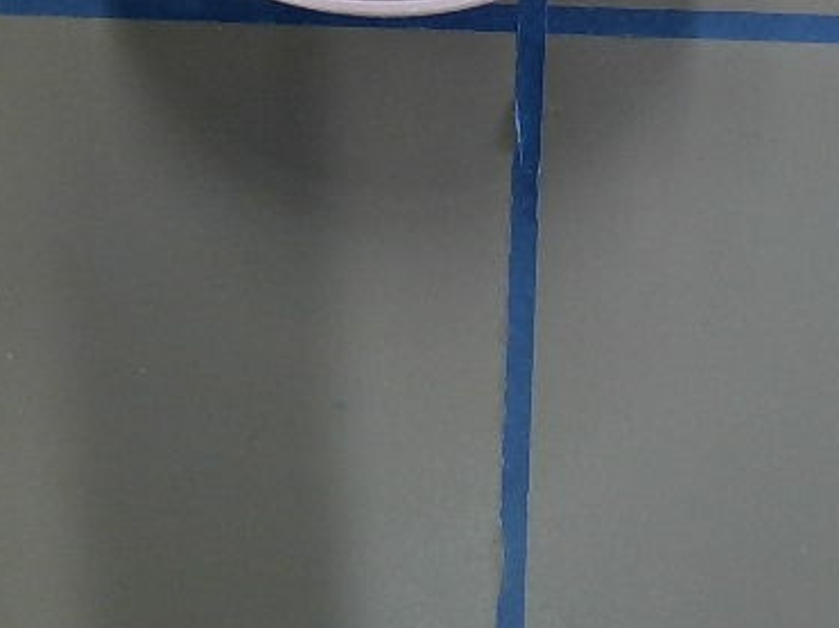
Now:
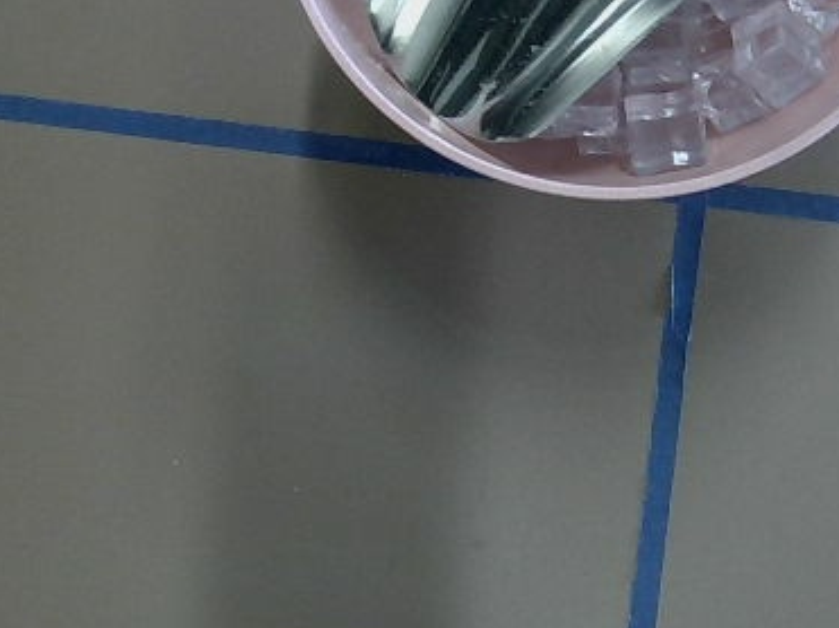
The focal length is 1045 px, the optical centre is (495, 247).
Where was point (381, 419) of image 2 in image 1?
[225, 289]
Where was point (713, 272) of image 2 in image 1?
[558, 101]
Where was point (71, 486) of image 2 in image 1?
out of view
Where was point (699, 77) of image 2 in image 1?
out of view
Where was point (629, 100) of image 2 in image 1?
out of view
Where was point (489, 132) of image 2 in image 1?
out of view
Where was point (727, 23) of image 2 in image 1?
out of view
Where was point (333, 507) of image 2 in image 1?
[186, 384]
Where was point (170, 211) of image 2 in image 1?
out of view
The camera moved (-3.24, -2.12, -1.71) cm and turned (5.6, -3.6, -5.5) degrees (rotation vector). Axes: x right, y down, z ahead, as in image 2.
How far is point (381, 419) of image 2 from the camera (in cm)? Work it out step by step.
Match in image 1: (225, 289)
Lens distortion: small
Without the rotation = (225, 289) rotated by (-5.6, 3.6, 5.5) degrees = (285, 368)
Shift in x = 285 − 381 = -96 px
Pixels from centre = 285 − 495 = -210 px
Depth = (focal length × move right − pixels from centre × move ahead) / shift = (1045 × (-3.24) − (-210) × (-1.71)) / (-96) = (-3385.8 − 359.1) / (-96) = -3744.9 / (-96) = 39.0 cm
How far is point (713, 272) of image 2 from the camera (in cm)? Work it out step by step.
Match in image 1: (558, 101)
Lens distortion: small
Without the rotation = (558, 101) rotated by (-5.6, 3.6, 5.5) degrees = (632, 213)
Shift in x = 632 − 713 = -81 px
Pixels from centre = 632 − 495 = 137 px
Depth = (focal length × move right − pixels from centre × move ahead) / shift = (1045 × (-3.24) − 137 × (-1.71)) / (-81) = (-3385.8 − (-234.27)) / (-81) = -3151.53 / (-81) = 38.9 cm
